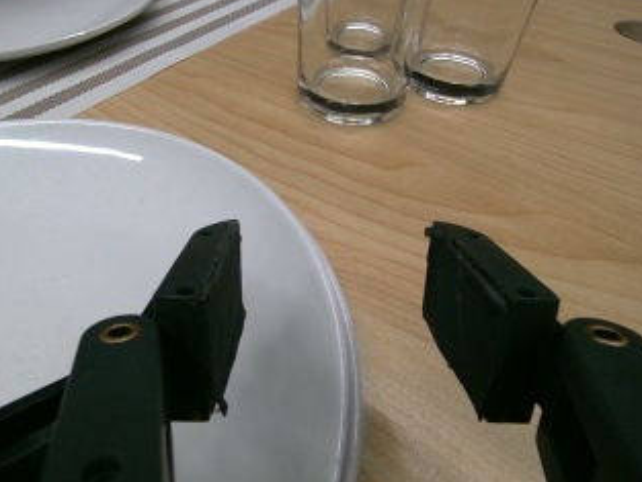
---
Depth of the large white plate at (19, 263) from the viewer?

14.3 cm

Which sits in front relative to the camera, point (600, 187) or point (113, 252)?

point (113, 252)

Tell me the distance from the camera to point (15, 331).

12.7 cm

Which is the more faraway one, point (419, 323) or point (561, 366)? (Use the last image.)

point (419, 323)

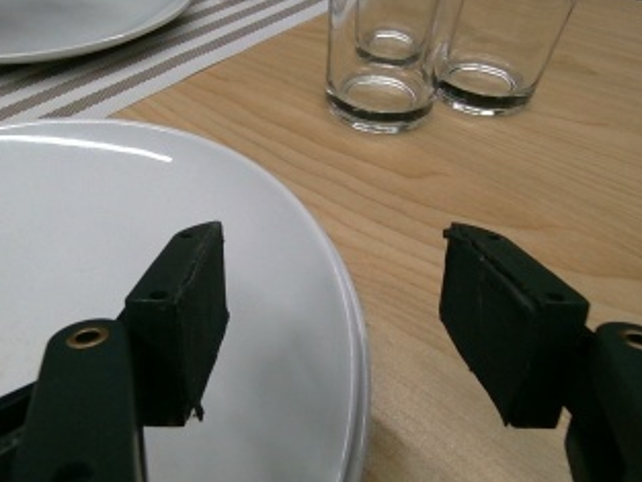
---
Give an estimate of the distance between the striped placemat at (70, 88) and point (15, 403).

22.9 cm

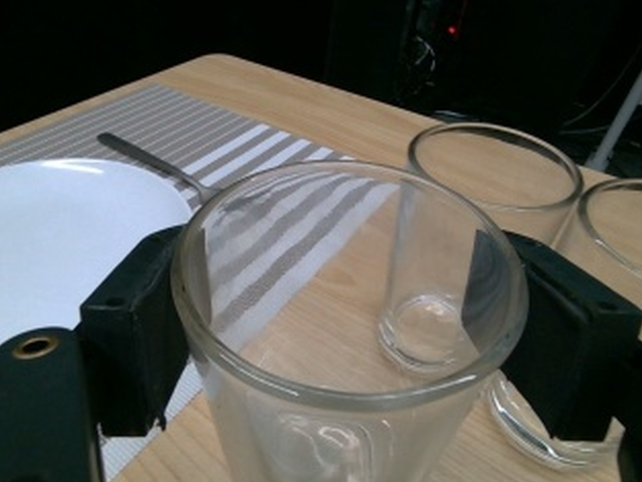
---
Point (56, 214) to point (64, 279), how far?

6.6 cm

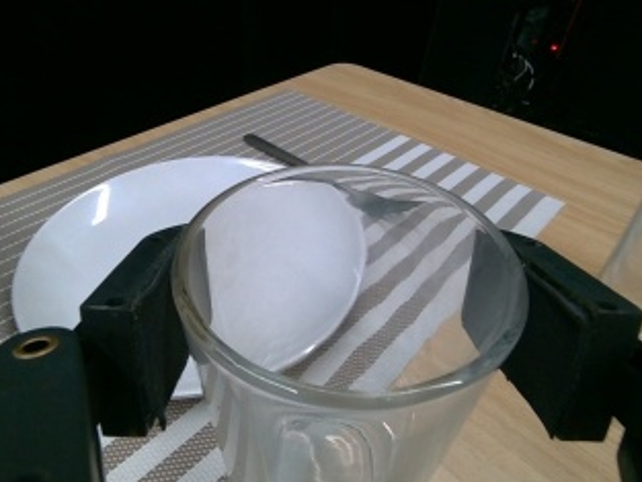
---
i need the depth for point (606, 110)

156.3 cm

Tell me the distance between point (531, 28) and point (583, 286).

183.4 cm

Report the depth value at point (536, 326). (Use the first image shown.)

7.2 cm

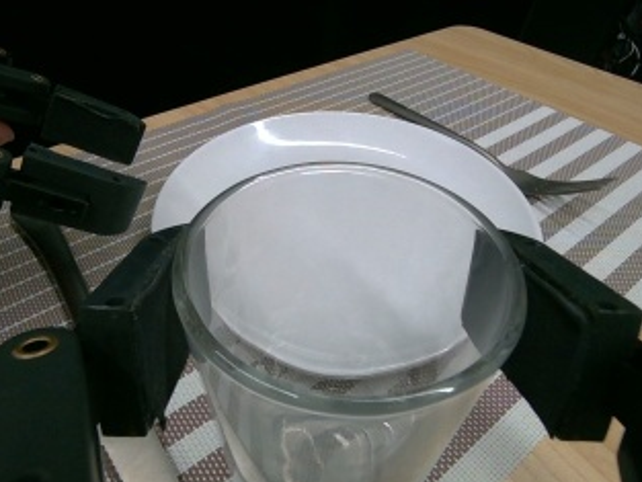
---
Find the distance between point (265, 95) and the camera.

37.3 cm

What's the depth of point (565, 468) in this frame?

16.6 cm

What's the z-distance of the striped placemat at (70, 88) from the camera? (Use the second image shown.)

23.9 cm

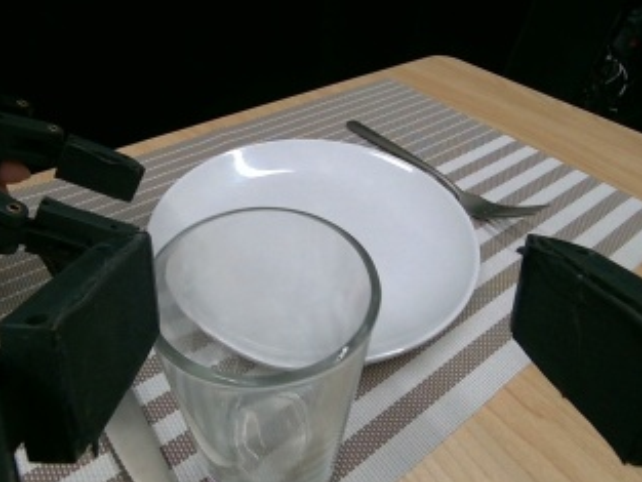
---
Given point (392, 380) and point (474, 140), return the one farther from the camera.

point (474, 140)

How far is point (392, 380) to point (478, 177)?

20.4 cm

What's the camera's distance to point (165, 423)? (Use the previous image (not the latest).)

16.8 cm

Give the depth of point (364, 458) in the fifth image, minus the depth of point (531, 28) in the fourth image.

-152.4 cm

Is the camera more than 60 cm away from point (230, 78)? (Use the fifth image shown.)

yes

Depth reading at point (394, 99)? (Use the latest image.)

45.8 cm

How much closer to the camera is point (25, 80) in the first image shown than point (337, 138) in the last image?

16.2 cm

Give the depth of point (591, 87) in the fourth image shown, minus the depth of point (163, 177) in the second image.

145.1 cm

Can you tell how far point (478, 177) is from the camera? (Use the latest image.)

36.0 cm

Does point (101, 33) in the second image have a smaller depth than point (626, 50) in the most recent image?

yes

